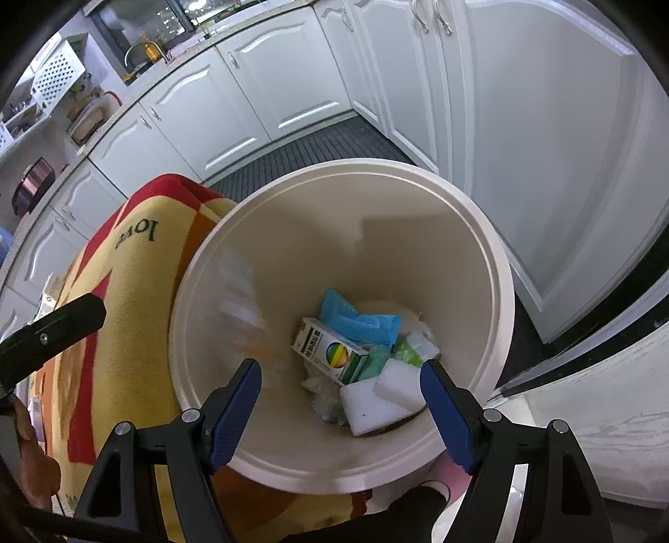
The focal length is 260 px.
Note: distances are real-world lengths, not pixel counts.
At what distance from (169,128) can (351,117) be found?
94.8 cm

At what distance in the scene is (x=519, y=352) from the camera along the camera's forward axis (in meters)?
0.44

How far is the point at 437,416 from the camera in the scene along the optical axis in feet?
0.30

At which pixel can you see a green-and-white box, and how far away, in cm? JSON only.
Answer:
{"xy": [330, 350], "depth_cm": 33.9}

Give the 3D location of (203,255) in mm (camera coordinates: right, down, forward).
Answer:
(-130, -41, 228)

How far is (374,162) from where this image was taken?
0.693 feet

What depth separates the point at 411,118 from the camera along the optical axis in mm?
590

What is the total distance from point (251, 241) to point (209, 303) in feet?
0.26

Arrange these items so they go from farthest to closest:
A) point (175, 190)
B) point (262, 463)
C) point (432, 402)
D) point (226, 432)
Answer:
point (175, 190), point (262, 463), point (432, 402), point (226, 432)

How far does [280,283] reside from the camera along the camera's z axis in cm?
31.8

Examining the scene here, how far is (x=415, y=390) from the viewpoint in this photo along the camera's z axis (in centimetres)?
25.5

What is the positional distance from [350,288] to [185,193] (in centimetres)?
26.2

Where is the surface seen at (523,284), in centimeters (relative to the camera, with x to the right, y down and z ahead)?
(38.4, -2.4, 42.9)

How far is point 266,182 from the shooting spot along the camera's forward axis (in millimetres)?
1070

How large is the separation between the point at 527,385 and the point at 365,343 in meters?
0.27

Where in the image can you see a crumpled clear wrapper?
(323, 394)

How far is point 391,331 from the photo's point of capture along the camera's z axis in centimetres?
35.6

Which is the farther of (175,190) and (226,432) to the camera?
(175,190)

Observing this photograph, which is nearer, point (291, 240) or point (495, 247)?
point (495, 247)

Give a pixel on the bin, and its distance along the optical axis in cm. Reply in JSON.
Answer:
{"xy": [481, 267], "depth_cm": 16.2}

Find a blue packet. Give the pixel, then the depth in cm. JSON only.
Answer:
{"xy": [359, 323], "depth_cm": 36.5}
